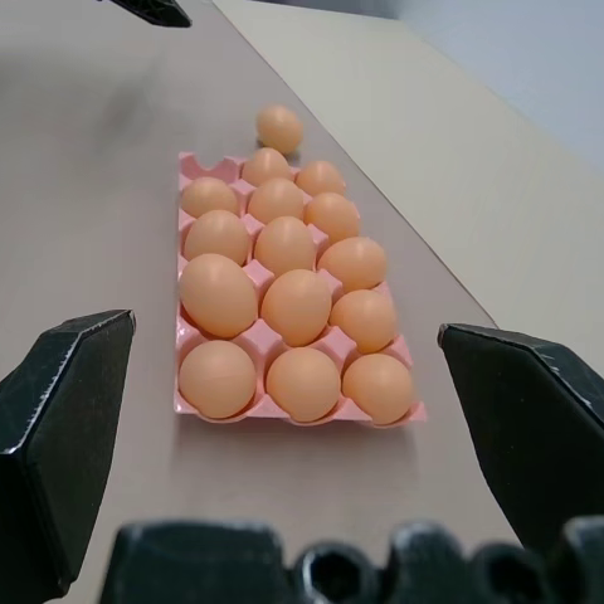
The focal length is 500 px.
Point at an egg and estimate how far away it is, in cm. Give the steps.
Location: (217, 292)
Endpoints: (193, 259), (243, 330)
Size in the image = sqrt((243 - 193)^2 + (330 - 259)^2) = 87 px
Real size ≈ 4.8 cm
Distance from the camera = focal length * real size / size in the image = 500 * 4.8 / 87 = 27.6 cm
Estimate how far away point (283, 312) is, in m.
0.280
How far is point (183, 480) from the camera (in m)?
0.238
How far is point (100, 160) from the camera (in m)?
0.398
